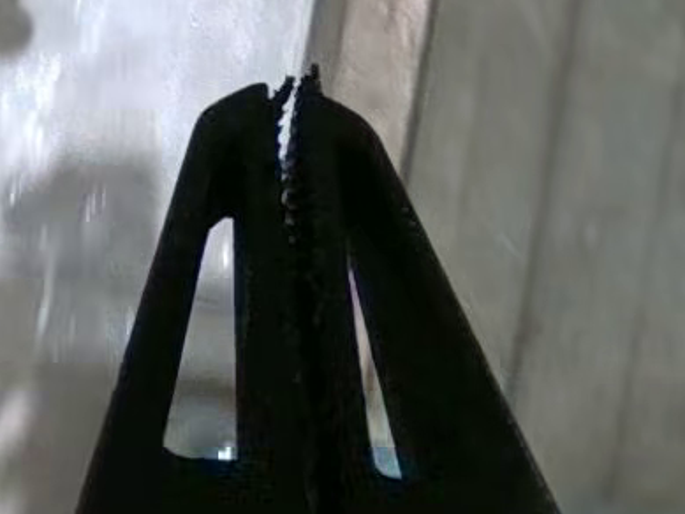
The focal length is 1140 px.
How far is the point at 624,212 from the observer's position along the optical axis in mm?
676

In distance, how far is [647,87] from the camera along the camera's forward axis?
68.7cm

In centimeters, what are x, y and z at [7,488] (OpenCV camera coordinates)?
(-16.5, 11.4, 54.7)

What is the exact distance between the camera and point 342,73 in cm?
58.5

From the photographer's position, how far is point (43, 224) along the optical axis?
0.561 metres

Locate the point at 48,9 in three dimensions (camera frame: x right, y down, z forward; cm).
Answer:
(-15.3, -12.8, 56.7)

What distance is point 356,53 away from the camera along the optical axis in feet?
1.893

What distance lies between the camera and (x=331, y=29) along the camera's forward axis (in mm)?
592

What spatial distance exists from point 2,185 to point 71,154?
39 millimetres

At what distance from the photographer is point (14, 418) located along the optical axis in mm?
551

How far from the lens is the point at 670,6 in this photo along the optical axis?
69.8 cm

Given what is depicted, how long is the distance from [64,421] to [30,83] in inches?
6.80

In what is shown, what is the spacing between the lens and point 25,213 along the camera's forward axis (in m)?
0.558

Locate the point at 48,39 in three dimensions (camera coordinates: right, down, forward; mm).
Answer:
(-152, -112, 566)
